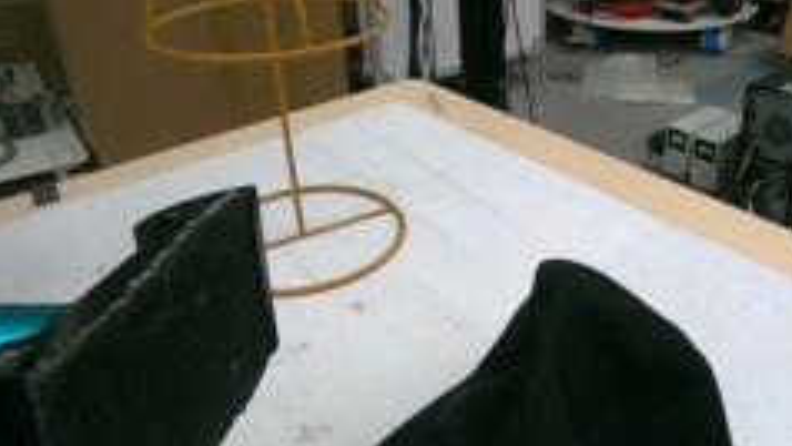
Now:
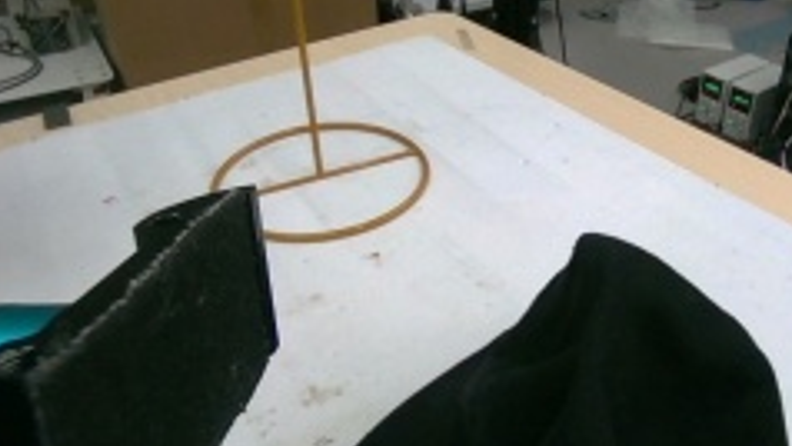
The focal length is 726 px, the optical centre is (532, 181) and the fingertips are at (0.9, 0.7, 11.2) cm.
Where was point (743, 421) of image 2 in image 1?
[688, 414]
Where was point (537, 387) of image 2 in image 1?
[502, 389]
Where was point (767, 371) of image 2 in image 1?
[706, 369]
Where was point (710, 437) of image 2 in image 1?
[659, 429]
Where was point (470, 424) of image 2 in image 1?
[450, 435]
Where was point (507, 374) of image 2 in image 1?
[479, 385]
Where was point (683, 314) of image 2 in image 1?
[628, 320]
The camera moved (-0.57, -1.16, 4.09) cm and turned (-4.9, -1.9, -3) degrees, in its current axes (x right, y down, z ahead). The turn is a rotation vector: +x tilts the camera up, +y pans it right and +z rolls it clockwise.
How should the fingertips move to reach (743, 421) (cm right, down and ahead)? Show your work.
Same point in image 1: (688, 414)
Lens distortion: small
With the camera's turn undone = (688, 414) rotated by (4.9, 1.9, 3) degrees = (699, 357)
Shift in y = 357 - 421 = -64 px
Pixels from centre = 357 - 181 = 176 px
Depth = (focal length * move down - pixels from centre * move ahead) / shift = (726 * (-1.16) - 176 * 4.09) / (-64) = (-842.16 - 719.84) / (-64) = -1562 / (-64) = 24.4 cm
Right of the camera = (x - centre x) * depth / focal length = (743 - 532) * 24.4 / 726 = 7.1 cm
Down from the camera = (y - centre y) * depth / focal length = (421 - 181) * 24.4 / 726 = 8.1 cm
From the fingertips = (right, down, depth) - fingertips = (7.1, 8.1, 24.4) - (0.9, 0.7, 11.2) = (6.2, 7.4, 13.2) cm
Between the fingers? no
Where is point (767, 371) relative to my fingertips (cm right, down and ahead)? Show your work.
Same point in image 1: (706, 369)
Lens distortion: small
With the camera's turn undone = (706, 369) rotated by (4.9, 1.9, 3) degrees = (720, 315)
Shift in y = 315 - 371 = -56 px
Pixels from centre = 315 - 181 = 134 px
Depth = (focal length * move down - pixels from centre * move ahead) / shift = (726 * (-1.16) - 134 * 4.09) / (-56) = (-842.16 - 548.06) / (-56) = -1390.22 / (-56) = 24.8 cm
Right of the camera = (x - centre x) * depth / focal length = (767 - 532) * 24.8 / 726 = 8.0 cm
Down from the camera = (y - centre y) * depth / focal length = (371 - 181) * 24.8 / 726 = 6.5 cm
From the fingertips = (right, down, depth) - fingertips = (8.0, 6.5, 24.8) - (0.9, 0.7, 11.2) = (7.1, 5.8, 13.6) cm
Between the fingers? no
